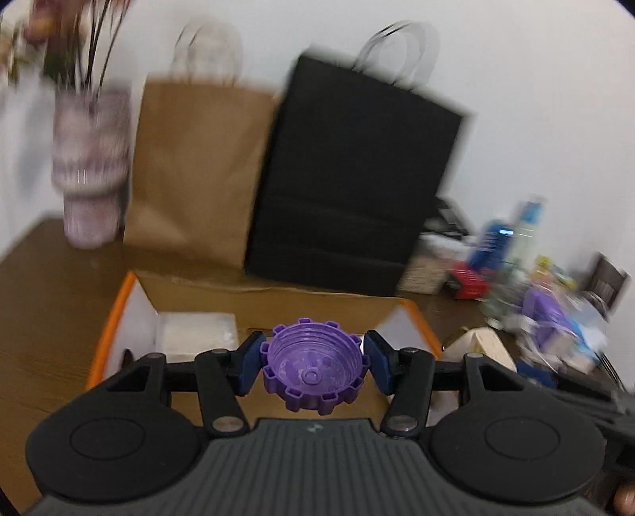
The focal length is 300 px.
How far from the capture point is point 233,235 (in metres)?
0.428

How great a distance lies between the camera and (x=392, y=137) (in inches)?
14.29

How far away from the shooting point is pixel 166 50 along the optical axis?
0.325 meters

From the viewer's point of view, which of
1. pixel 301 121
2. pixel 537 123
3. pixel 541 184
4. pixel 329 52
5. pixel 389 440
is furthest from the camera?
pixel 541 184

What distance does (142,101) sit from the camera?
34.1 centimetres

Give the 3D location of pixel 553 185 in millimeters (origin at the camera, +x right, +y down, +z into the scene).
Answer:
(611, -204, 562)

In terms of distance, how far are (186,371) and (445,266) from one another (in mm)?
515

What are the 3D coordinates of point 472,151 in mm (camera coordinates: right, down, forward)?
(309, -224, 499)

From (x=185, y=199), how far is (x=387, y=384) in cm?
39.7

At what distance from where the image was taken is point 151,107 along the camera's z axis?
1.132 feet

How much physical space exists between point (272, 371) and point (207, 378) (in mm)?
45

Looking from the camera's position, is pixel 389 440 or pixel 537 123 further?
pixel 537 123

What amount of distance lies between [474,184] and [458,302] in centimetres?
24.9

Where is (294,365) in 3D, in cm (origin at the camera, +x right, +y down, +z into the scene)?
(-1.0, 4.8, 13.4)

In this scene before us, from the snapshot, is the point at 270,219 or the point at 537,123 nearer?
the point at 270,219

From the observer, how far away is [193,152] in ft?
1.228

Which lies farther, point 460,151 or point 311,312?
point 460,151

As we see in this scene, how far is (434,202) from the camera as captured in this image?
42.2 centimetres

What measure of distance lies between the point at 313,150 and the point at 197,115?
0.570 feet

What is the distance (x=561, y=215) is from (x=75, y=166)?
3.556 ft

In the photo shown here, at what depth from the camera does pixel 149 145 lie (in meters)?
0.368

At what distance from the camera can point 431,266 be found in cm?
51.2

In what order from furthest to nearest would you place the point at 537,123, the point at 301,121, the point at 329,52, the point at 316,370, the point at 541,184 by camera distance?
1. the point at 541,184
2. the point at 537,123
3. the point at 329,52
4. the point at 301,121
5. the point at 316,370
